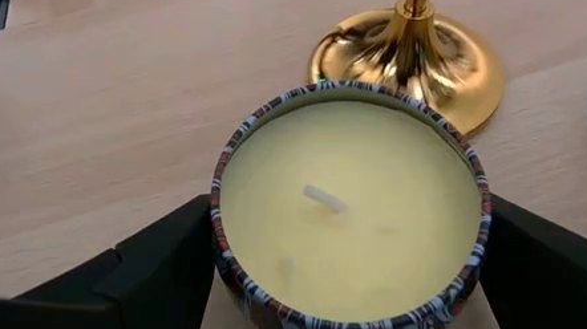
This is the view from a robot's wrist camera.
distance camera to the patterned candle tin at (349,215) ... 9.6 cm.
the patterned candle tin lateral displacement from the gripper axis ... 0.1 cm right.
